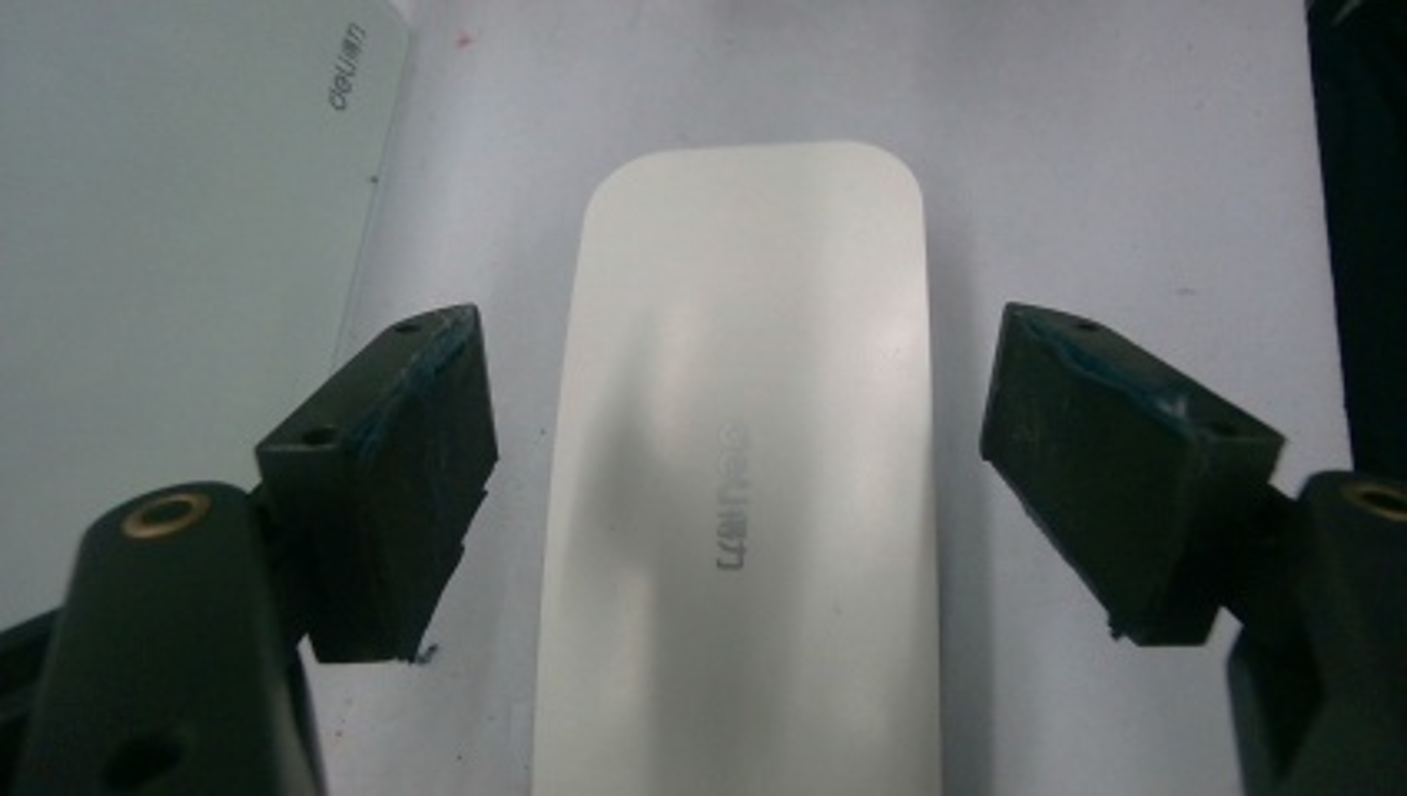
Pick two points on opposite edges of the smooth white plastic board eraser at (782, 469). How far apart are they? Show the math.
Real size ≈ 6.0 cm
Edges: (555, 469), (930, 469)
Size in pixels = 930 − 555 = 375 px
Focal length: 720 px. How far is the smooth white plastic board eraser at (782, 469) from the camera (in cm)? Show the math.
Depth = focal length × real size / size in pixels = 720 × 6.0 / 375 = 11.5 cm
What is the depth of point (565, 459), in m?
0.12
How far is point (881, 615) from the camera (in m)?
0.10
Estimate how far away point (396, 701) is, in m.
0.14
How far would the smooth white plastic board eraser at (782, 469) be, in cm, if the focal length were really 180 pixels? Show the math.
Depth = focal length × real size / size in pixels = 180 × 6.0 / 375 = 2.9 cm
